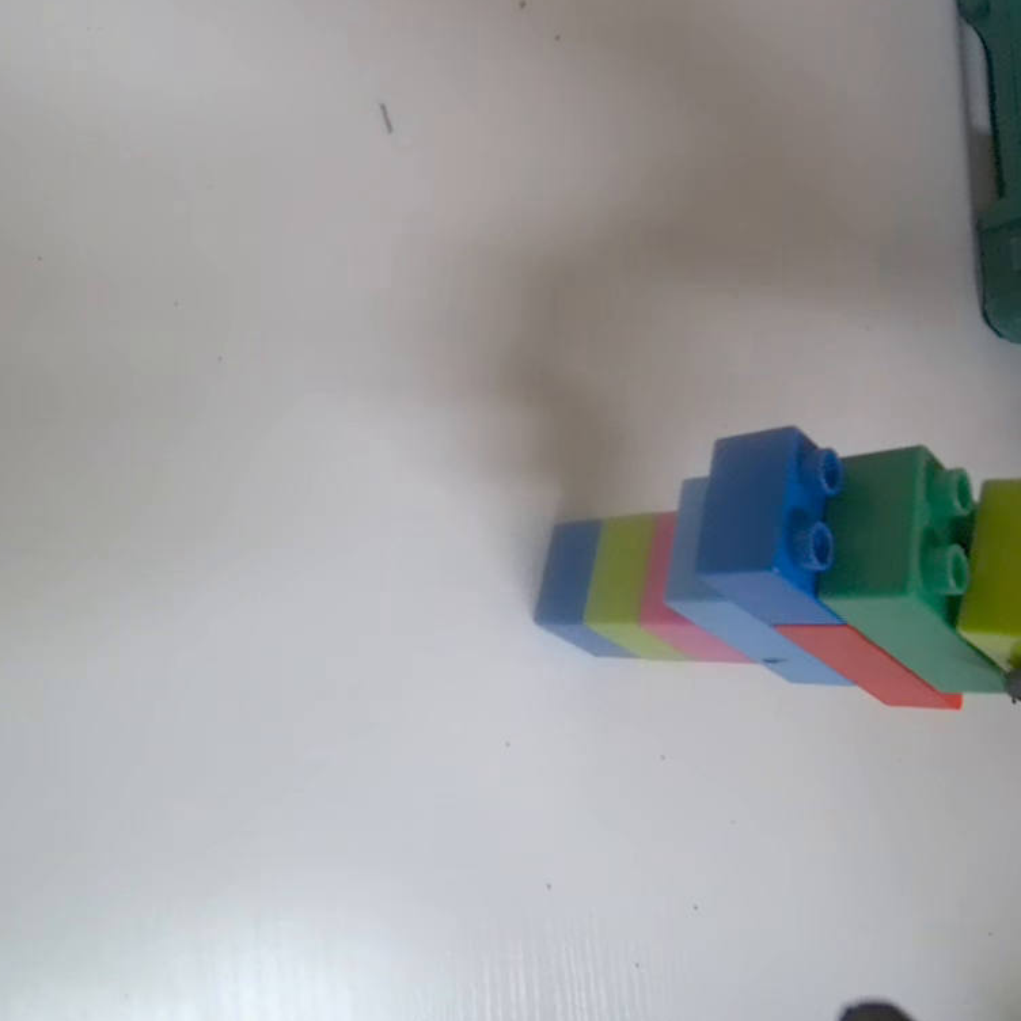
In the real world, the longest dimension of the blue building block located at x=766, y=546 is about 43 mm.
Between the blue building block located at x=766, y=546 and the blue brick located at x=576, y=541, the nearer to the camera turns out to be the blue building block.
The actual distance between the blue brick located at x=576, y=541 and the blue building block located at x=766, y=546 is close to 78 mm.
